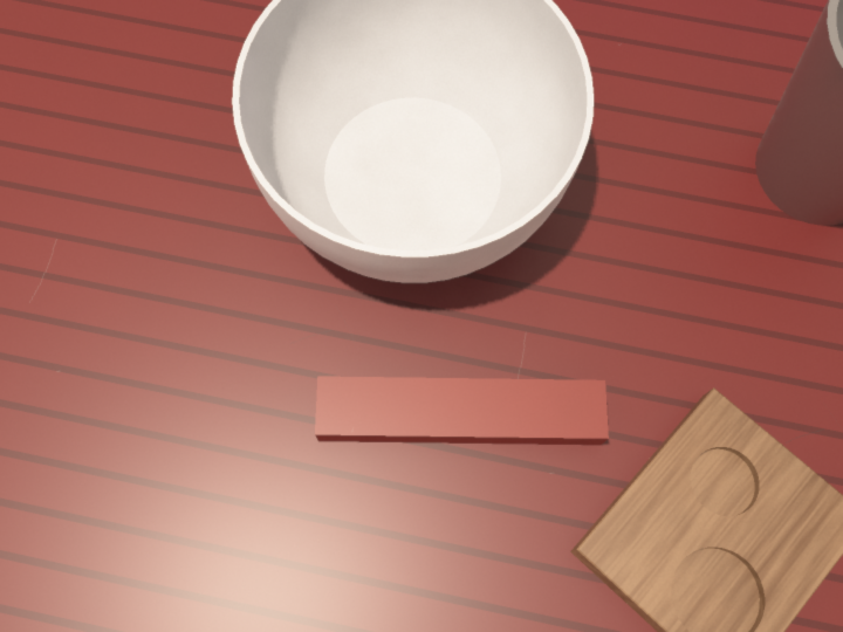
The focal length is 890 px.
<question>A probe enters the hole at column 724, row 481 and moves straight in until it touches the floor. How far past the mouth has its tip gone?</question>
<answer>0.5 centimeters</answer>
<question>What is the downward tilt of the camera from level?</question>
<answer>72 degrees</answer>
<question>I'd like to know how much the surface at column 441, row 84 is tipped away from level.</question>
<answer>46 degrees</answer>
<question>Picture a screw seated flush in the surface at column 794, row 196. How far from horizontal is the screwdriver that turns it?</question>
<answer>7 degrees</answer>
